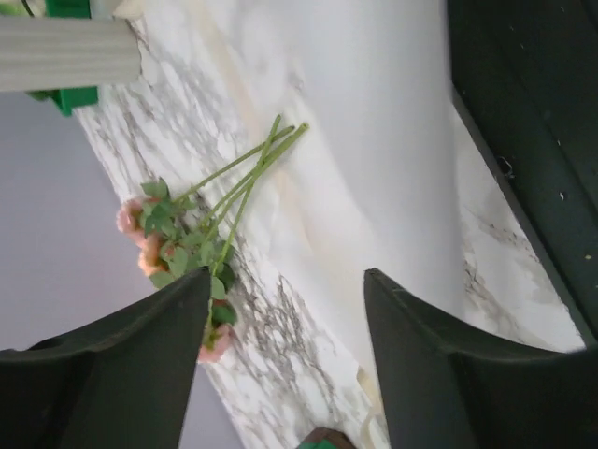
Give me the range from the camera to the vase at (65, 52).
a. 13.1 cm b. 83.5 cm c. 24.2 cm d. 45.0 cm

d. 45.0 cm

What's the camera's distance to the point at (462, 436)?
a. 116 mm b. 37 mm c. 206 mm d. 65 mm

d. 65 mm

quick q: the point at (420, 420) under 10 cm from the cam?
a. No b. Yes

b. Yes

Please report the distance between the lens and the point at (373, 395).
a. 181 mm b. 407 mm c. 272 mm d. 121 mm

b. 407 mm

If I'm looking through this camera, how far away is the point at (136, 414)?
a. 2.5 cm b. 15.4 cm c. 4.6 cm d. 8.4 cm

d. 8.4 cm

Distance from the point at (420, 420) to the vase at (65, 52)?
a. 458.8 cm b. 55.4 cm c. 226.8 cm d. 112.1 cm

b. 55.4 cm

